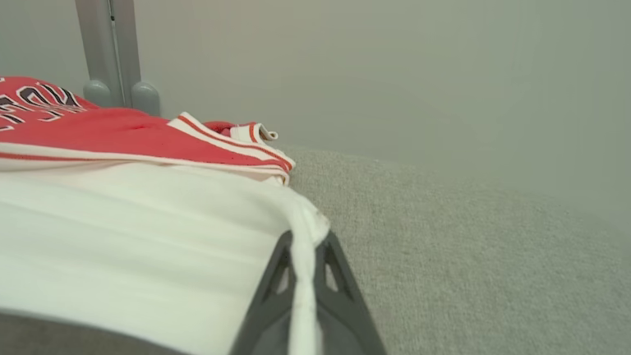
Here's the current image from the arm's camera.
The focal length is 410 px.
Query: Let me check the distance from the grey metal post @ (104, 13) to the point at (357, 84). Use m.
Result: Roughly 0.35 meters
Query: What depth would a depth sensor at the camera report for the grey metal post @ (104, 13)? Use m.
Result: Roughly 0.53 meters
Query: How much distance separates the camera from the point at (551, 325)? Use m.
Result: Roughly 0.19 meters
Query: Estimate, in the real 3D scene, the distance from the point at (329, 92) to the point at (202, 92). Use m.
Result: Roughly 0.18 meters
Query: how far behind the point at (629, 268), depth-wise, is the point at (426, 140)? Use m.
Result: Roughly 0.39 meters
